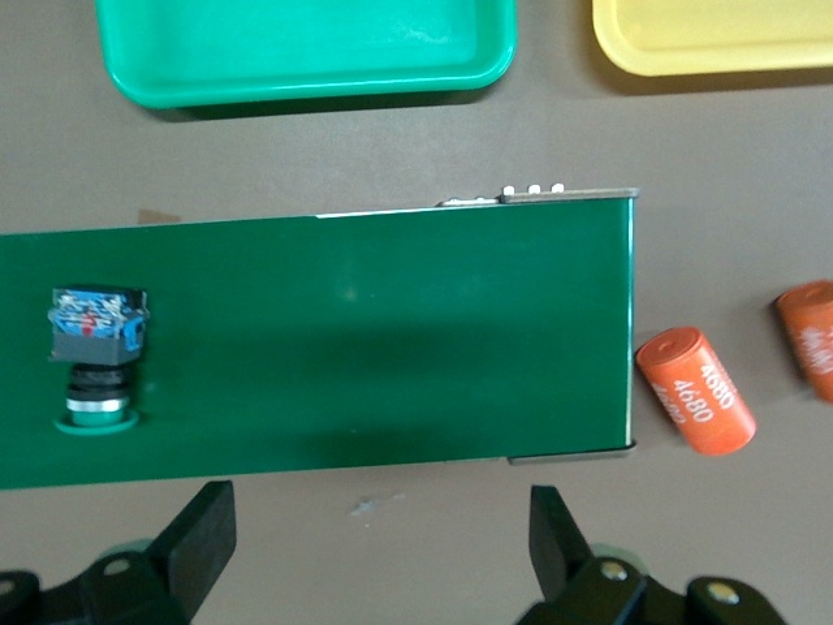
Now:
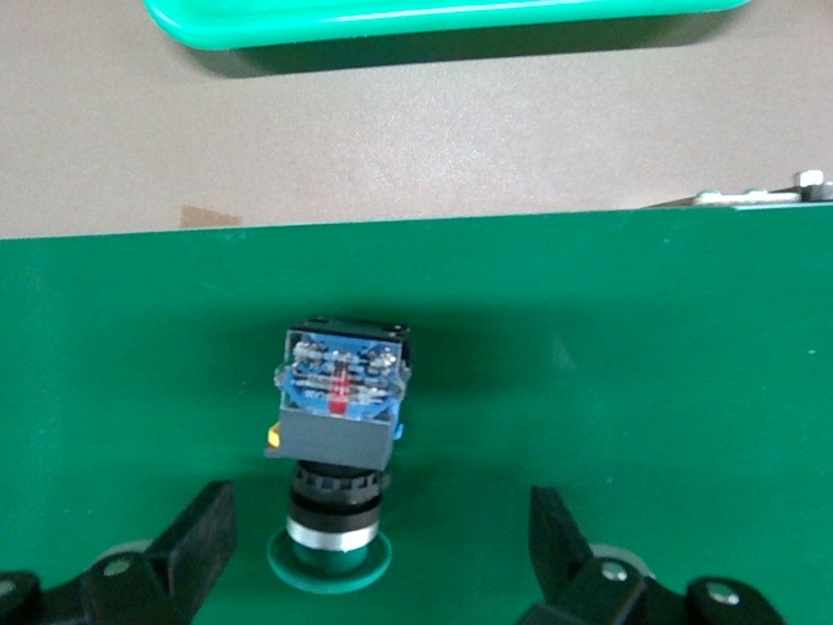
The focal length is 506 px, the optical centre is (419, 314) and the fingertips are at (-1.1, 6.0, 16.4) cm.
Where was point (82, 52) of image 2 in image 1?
[64, 104]
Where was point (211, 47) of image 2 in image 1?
[156, 106]
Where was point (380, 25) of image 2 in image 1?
[269, 94]
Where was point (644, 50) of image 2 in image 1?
[442, 107]
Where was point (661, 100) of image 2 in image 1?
[454, 138]
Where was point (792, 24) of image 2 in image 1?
[524, 94]
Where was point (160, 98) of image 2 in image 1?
[121, 136]
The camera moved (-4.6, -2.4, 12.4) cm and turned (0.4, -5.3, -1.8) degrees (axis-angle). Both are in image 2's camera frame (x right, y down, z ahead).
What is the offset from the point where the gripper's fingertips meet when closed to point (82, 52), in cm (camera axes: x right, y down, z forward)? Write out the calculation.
Same point in image 1: (64, 104)
Lens distortion: small
Corrected for the turn = (64, 104) rotated by (-0.4, 5.3, 1.8) degrees = (137, 110)
Disparity in y = 110 − 52 = 58 px
Pixels from centre = 110 − 314 = -204 px
Depth = (focal length × move down − pixels from centre × move ahead) / disparity = (506 × (-2.4) − (-204) × 12.4) / 58 = (-1214.4 − (-2529.6)) / 58 = 1315.2 / 58 = 22.7 cm
Right of the camera ≈ -15.3 cm
Down from the camera ≈ -11.9 cm
From the fingertips = (right, down, depth) − fingertips = (-15.3, -11.9, 22.7) − (-1.1, 6.0, 16.4) = (-14.2, -17.9, 6.3) cm
Would closing now pinch that exact spot? no
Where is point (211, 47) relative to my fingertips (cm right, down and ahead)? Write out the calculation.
Same point in image 1: (156, 106)
Lens distortion: small
Corrected for the turn = (156, 106) rotated by (-0.4, 5.3, 1.8) degrees = (220, 112)
Disparity in y = 112 − 47 = 65 px
Pixels from centre = 112 − 314 = -202 px
Depth = (focal length × move down − pixels from centre × move ahead) / disparity = (506 × (-2.4) − (-202) × 12.4) / 65 = (-1214.4 − (-2504.8)) / 65 = 1290.4 / 65 = 19.9 cm
Right of the camera ≈ -8.3 cm
Down from the camera ≈ -10.7 cm
From the fingertips = (right, down, depth) − fingertips = (-8.3, -10.7, 19.9) − (-1.1, 6.0, 16.4) = (-7.2, -16.7, 3.5) cm
Would closing now pinch that exact spot? no
